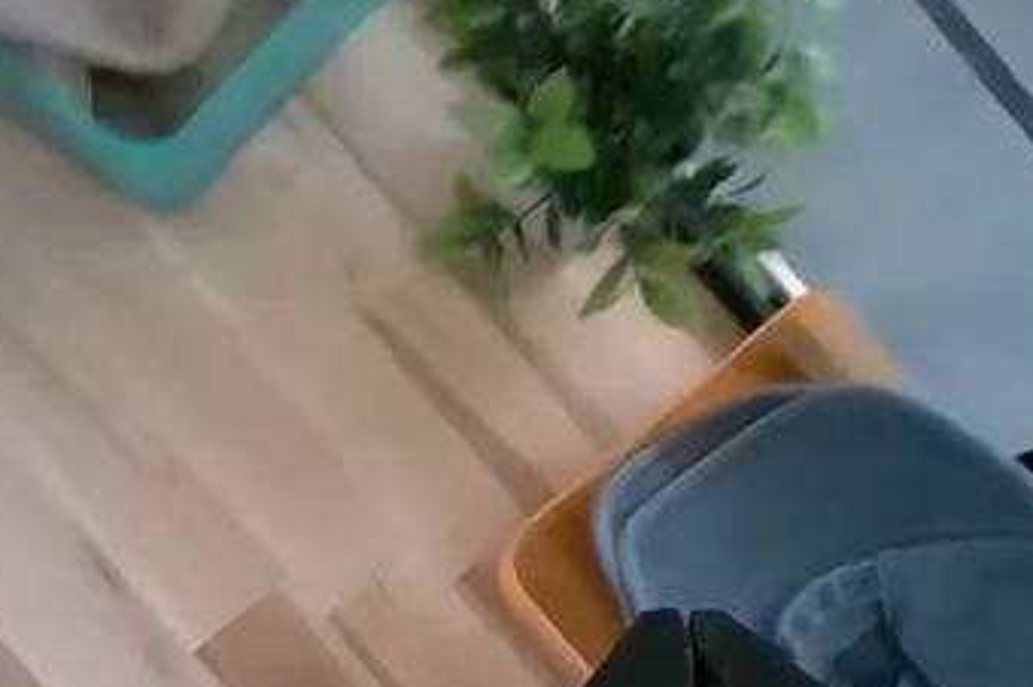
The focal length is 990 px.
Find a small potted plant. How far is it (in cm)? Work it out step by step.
Pixel: (618, 83)
Edge pixels: (472, 127), (824, 127)
Apparent size = 824 − 472 = 352 px
True size ≈ 12.5 cm
Distance = focal length × true size ÷ apparent size = 990 × 12.5 ÷ 352 = 35.2 cm
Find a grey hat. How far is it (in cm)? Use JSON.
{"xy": [922, 588], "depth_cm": 39.5}
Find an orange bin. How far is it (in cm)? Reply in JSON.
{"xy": [584, 576], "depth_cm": 39.1}
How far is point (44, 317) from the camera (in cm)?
37.9
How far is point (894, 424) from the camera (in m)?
0.41
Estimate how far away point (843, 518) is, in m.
0.41
